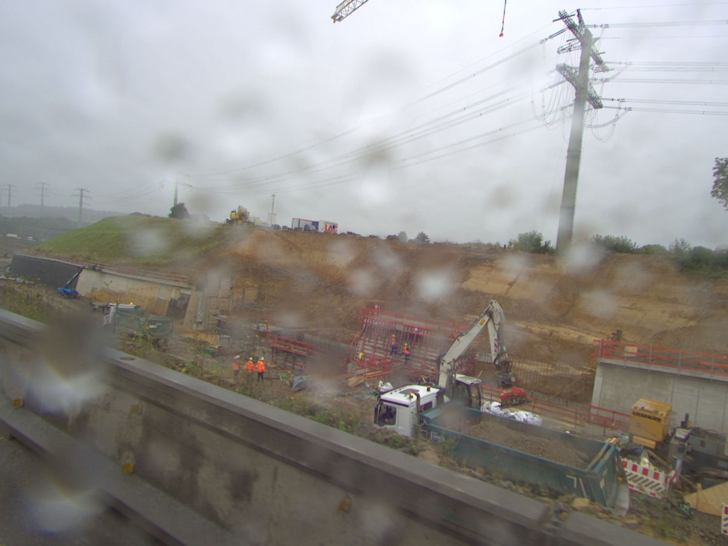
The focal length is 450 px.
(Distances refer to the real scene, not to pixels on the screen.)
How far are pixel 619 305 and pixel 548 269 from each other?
1097 cm

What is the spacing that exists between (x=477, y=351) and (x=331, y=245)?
128 ft

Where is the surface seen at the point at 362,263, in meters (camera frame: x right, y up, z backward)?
(-0.22, 1.41, -70.15)

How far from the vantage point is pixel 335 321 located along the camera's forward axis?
5877cm

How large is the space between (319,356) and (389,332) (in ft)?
23.1

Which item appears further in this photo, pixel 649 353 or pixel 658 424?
pixel 649 353

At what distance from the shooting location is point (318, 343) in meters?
47.8

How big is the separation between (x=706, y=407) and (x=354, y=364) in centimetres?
2548

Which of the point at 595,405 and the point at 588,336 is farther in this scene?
the point at 588,336

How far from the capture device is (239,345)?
165 feet

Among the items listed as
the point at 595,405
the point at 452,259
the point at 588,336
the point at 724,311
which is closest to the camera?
the point at 595,405

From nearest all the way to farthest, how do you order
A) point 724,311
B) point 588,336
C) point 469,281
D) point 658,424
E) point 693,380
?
point 658,424 → point 693,380 → point 724,311 → point 588,336 → point 469,281

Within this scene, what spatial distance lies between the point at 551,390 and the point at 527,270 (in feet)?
84.7

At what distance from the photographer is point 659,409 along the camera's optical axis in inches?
720

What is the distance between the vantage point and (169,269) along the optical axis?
242ft

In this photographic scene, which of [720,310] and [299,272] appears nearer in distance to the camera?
[720,310]

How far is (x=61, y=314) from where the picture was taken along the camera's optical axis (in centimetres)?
738

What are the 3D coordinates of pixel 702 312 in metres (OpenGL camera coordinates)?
(31.38, -3.49, -39.93)

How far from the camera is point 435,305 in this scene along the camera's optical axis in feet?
198

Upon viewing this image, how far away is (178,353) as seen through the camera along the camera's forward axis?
40.1 meters

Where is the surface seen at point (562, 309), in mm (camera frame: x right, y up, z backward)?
(24358, -4277, -53855)

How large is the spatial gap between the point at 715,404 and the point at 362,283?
45729 millimetres

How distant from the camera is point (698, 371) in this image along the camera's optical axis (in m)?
25.7
